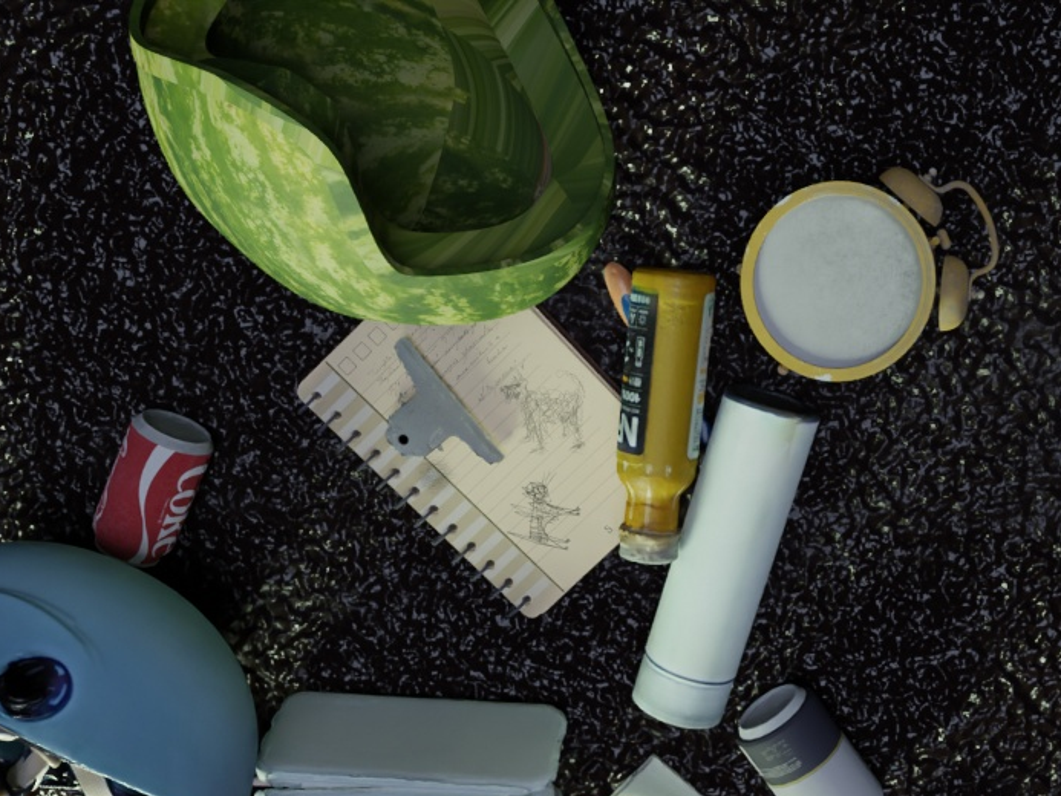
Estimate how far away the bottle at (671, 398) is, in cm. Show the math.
Edges: (667, 269), (660, 564)
True size across the line of sight: about 18.9 cm
Size in pixels = sqrt((667 - 660)^2 + (564 - 269)^2) = 295 px
Focal length: about 1400 px
Depth = focal length * true size / size in pixels = 1400 * 18.9 / 295 = 89.7 cm
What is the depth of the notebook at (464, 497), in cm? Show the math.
Edges: (364, 321), (602, 559)
True size across the line of sight: about 22.5 cm
Size in pixels = sqrt((602 - 364)^2 + (559 - 321)^2) = 337 px
Depth = focal length * true size / size in pixels = 1400 * 22.5 / 337 = 93.5 cm
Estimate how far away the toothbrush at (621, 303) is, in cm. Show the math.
Edges: (611, 264), (707, 442)
True size across the line of sight: about 13.3 cm
Size in pixels = sqrt((707 - 611)^2 + (442 - 264)^2) = 202 px
Depth = focal length * true size / size in pixels = 1400 * 13.3 / 202 = 92.2 cm
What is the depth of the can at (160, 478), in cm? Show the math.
Edges: (180, 414), (121, 560)
True size across the line of sight: about 10.5 cm
Size in pixels = sqrt((180 - 121)^2 + (560 - 414)^2) = 157 px
Depth = focal length * true size / size in pixels = 1400 * 10.5 / 157 = 93.6 cm
